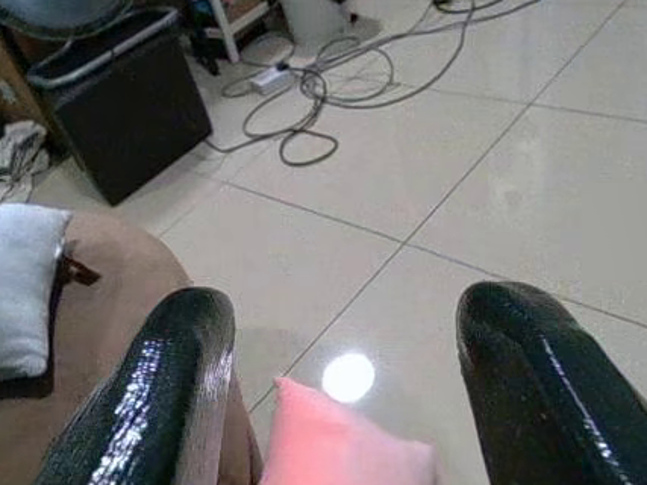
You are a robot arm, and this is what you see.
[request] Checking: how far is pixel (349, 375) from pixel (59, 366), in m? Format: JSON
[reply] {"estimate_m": 0.528}
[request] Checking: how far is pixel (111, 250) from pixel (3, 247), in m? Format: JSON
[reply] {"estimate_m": 0.157}
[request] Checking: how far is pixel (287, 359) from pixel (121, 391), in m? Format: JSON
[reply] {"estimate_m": 1.056}
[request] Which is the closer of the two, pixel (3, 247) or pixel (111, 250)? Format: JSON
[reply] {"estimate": "pixel (3, 247)"}
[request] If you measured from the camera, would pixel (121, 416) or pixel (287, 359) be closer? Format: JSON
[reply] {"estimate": "pixel (121, 416)"}
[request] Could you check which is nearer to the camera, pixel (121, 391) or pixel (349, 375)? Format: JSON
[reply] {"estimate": "pixel (121, 391)"}
